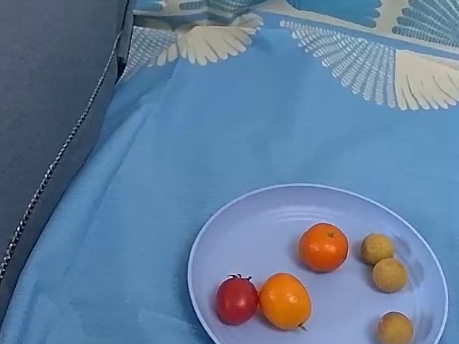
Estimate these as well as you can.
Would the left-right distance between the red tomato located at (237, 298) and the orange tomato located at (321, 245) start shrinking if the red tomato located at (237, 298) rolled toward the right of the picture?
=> Yes
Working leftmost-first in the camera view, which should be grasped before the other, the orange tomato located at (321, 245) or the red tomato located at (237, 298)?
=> The red tomato
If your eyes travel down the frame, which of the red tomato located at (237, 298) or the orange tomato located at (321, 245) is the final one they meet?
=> The red tomato
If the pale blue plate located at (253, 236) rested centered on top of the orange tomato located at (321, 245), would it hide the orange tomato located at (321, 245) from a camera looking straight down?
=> Yes
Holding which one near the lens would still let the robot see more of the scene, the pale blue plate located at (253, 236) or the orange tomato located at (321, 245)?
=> The orange tomato
